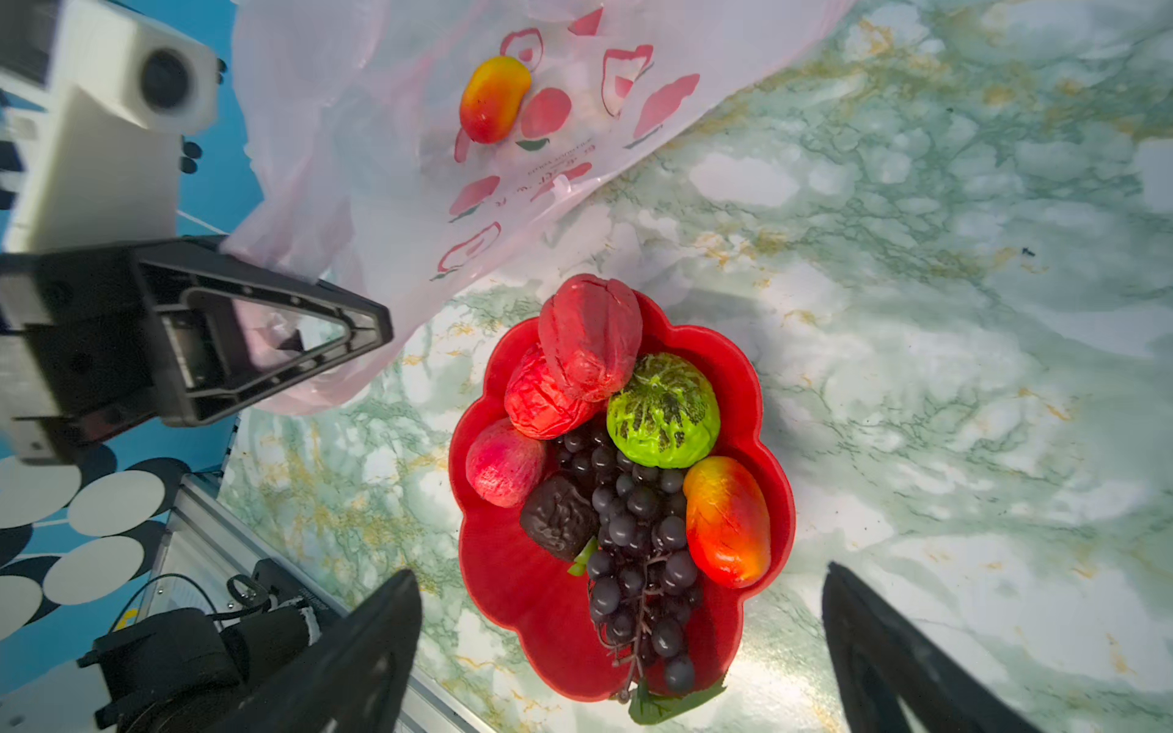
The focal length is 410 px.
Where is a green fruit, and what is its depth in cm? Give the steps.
Pixel: (663, 410)
Opposite edges: (634, 461), (699, 371)
Span in pixels = √((699 − 634)² + (461 − 371)²) = 111 px
True span ≈ 6.6 cm
Distance = focal length × true span / span in pixels = 410 × 6.6 / 111 = 24.4 cm
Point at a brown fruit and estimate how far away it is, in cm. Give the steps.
Pixel: (558, 517)
Opposite edges: (532, 492), (587, 542)
Span in pixels = √((587 − 532)² + (542 − 492)²) = 74 px
True span ≈ 5.0 cm
Distance = focal length × true span / span in pixels = 410 × 5.0 / 74 = 27.7 cm
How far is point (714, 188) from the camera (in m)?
0.330
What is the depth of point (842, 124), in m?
0.300
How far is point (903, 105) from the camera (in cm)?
28.6
